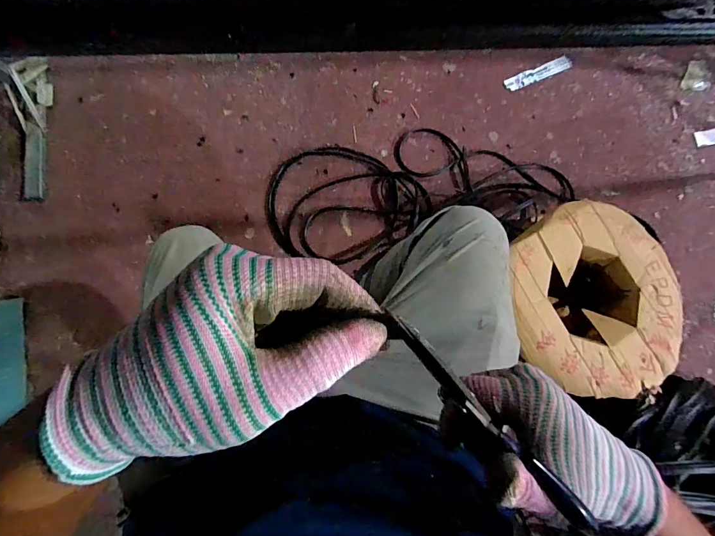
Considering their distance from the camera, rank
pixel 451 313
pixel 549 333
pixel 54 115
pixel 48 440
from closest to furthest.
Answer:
pixel 48 440 → pixel 451 313 → pixel 549 333 → pixel 54 115

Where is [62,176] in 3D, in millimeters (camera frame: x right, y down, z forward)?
(-806, -252, 1025)

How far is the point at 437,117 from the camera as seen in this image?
1112mm

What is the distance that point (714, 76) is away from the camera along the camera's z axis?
4.033ft

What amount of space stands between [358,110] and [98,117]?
729mm

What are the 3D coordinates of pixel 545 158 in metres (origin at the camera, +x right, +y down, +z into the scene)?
(0.566, -0.331, 1.127)

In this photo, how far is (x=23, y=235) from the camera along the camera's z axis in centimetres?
101.5

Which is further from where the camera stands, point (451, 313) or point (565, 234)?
point (565, 234)

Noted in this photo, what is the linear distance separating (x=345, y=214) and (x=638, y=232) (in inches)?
29.27

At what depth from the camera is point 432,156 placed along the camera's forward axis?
3.542ft

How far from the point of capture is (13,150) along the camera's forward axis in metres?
1.021

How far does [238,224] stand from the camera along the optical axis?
102.9cm

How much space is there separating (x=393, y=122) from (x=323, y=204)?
320mm

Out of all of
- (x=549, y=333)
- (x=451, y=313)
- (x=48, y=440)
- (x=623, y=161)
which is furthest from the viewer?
(x=623, y=161)

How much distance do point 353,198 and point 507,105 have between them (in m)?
0.562

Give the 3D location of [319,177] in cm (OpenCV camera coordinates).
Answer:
(-10.6, -25.6, 105.7)

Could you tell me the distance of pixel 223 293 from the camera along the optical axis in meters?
0.147

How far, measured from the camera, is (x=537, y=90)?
1.153 metres

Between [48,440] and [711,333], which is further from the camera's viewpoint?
[711,333]

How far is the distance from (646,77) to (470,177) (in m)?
0.719

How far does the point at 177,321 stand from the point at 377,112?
1.063m

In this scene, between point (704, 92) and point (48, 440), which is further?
point (704, 92)

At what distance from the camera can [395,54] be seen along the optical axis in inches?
43.70
